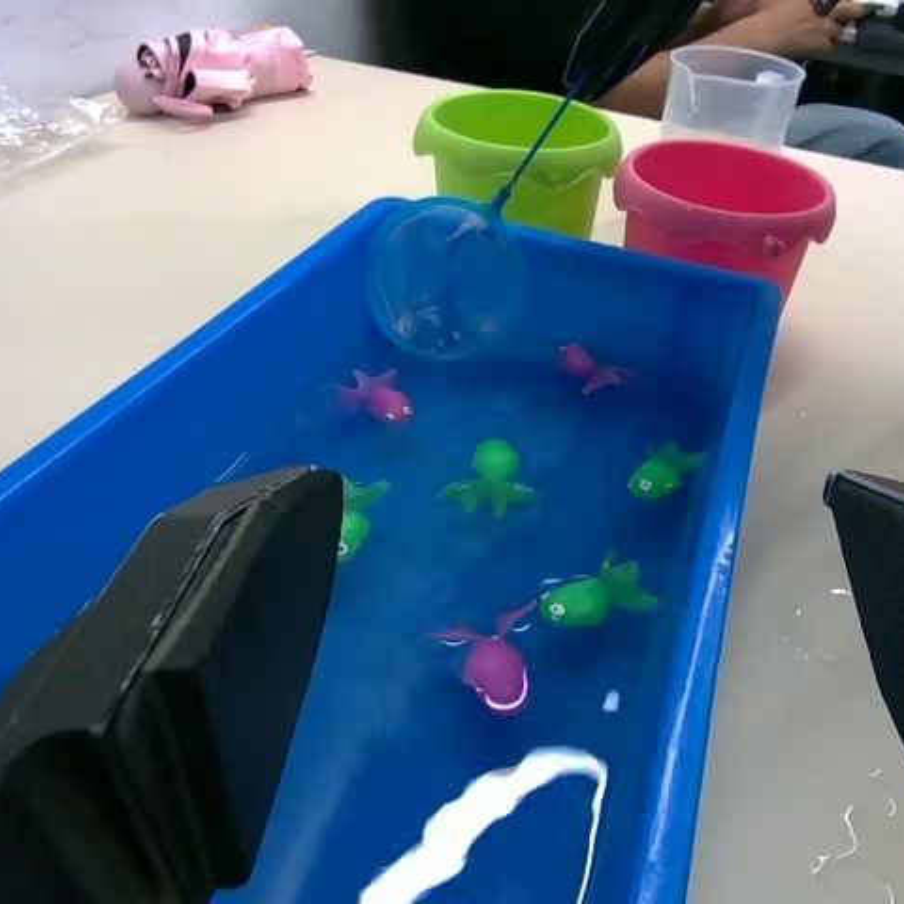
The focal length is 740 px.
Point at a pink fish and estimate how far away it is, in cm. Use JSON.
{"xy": [388, 405], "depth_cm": 33.3}
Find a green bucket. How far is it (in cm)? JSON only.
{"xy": [564, 177], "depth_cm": 41.8}
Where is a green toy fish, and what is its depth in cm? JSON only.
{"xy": [661, 475], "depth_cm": 30.8}
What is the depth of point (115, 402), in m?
0.233
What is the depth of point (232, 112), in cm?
73.6
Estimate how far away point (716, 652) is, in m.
0.184
